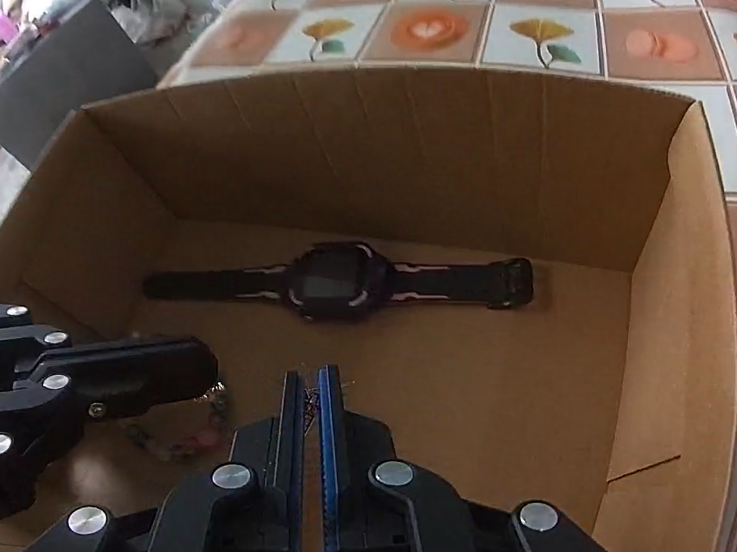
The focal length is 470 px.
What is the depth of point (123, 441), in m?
0.245
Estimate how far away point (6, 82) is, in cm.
111.0
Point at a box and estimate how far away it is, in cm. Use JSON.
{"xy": [596, 401], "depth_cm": 16.9}
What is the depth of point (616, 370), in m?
0.171
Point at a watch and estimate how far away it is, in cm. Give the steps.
Location: (331, 282)
Edges: (337, 242), (337, 319)
Size in the image = 319 - 242 = 77 px
Physical size ~ 4.0 cm
Depth = focal length * physical size / size in the image = 470 * 4.0 / 77 = 24.4 cm
